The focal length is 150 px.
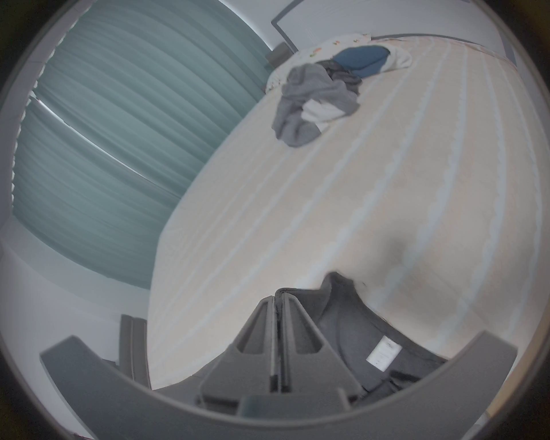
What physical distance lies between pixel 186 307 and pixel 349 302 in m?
0.43

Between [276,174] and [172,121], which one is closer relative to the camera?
[276,174]

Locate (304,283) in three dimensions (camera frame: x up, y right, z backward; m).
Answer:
(-0.083, 0.038, -0.184)

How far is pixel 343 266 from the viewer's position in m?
0.16

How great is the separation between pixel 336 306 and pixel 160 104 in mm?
1611

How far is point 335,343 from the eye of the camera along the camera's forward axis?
11.9 centimetres

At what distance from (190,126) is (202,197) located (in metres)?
0.88

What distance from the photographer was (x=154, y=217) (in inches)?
50.73

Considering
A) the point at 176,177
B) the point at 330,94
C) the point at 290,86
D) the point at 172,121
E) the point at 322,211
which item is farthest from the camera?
the point at 176,177

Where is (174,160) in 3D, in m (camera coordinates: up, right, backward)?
(0.535, -0.904, -1.127)

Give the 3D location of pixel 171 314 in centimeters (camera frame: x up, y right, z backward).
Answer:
(-32.9, -36.4, -40.2)

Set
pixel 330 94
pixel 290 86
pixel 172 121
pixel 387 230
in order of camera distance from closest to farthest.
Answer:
1. pixel 387 230
2. pixel 330 94
3. pixel 290 86
4. pixel 172 121

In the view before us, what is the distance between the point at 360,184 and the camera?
0.19 m

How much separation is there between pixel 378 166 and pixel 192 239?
593 millimetres

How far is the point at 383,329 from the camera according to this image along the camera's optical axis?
3.95 inches

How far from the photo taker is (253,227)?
0.981 feet

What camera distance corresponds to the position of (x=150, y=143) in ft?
3.14

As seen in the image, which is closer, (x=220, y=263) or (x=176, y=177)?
(x=220, y=263)

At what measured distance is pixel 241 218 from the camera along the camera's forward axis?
1.116ft

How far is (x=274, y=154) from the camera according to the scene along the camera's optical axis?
0.38 m

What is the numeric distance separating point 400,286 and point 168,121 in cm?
159.3

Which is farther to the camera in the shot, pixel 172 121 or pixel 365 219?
pixel 172 121

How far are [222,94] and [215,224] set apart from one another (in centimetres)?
129.1
